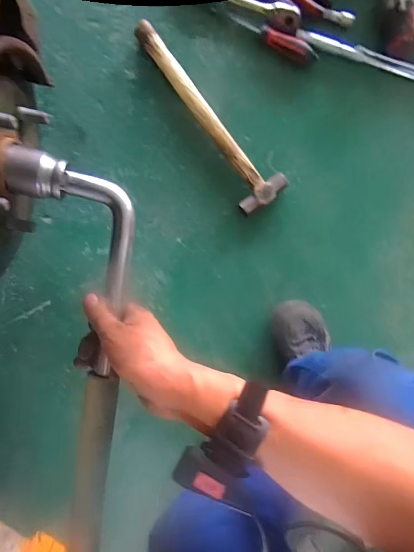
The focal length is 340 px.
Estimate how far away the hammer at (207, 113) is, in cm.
64.9
